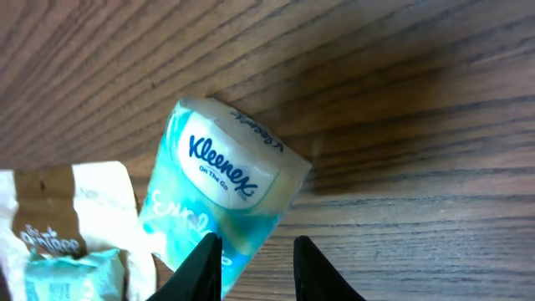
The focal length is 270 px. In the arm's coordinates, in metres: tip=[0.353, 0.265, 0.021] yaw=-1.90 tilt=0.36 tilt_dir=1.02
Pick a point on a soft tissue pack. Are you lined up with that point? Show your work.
Soft tissue pack: pixel (229, 174)
Where the gripper would land: (270, 238)
Offset right in the picture ≈ -0.014 m
Offset up in the picture ≈ 0.025 m
Picture right, in the arm's axes = (cos(yaw), sin(yaw)) = (cos(-1.90), sin(-1.90)) = (-0.323, -0.946)
Picture up, in the arm's axes = (-sin(yaw), cos(yaw)) = (0.946, -0.323)
Move = offset right · picture right + offset up · picture up = -0.014 · (-0.323, -0.946) + 0.025 · (0.946, -0.323) = (0.028, 0.005) m
Target = tip + move = (0.353, 0.265) + (0.028, 0.005) = (0.381, 0.270) m
Distance to move = √(0.028² + 0.005²) = 0.028 m
Lined up (within 0.02 m)? 0.028 ≥ 0.02, so no
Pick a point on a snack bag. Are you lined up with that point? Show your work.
Snack bag: pixel (69, 212)
Where the gripper would land: (270, 238)
Offset right in the picture ≈ -0.138 m
Offset up in the picture ≈ -0.030 m, after correcting for the viewing angle (in raw pixels, the point is above the landing spot)
Picture right, in the arm's axes = (cos(yaw), sin(yaw)) = (cos(-1.90), sin(-1.90)) = (-0.323, -0.946)
Picture up, in the arm's axes = (-sin(yaw), cos(yaw)) = (0.946, -0.323)
Move = offset right · picture right + offset up · picture up = -0.138 · (-0.323, -0.946) + (-0.030) · (0.946, -0.323) = (0.016, 0.140) m
Target = tip + move = (0.353, 0.265) + (0.016, 0.140) = (0.369, 0.405) m
Distance to move = √(0.016² + 0.140²) = 0.141 m
Lined up (within 0.02 m)? 0.141 ≥ 0.02, so no
